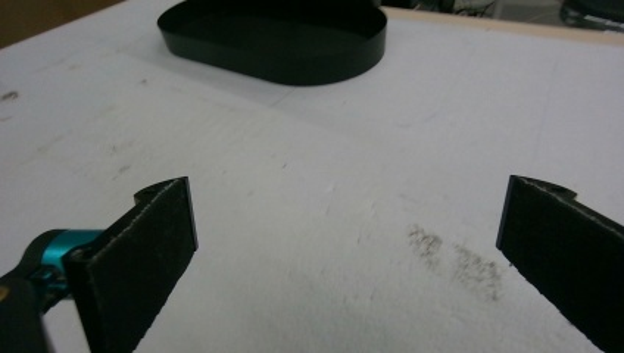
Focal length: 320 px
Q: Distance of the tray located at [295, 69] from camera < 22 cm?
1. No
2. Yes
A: 1.
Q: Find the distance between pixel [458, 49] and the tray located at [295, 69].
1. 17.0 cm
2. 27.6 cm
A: 1.
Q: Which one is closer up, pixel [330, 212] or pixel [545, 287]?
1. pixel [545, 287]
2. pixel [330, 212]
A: 1.
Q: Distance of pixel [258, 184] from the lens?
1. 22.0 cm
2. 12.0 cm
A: 1.
